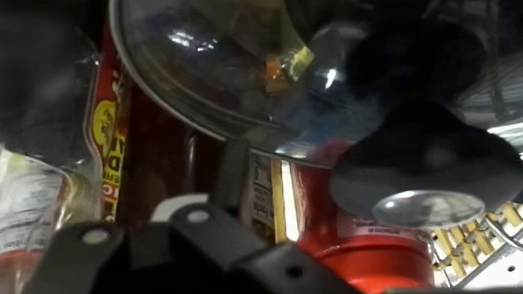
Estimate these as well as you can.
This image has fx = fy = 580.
required jaw opening for the black knob seen at (427, 158) = 40 mm
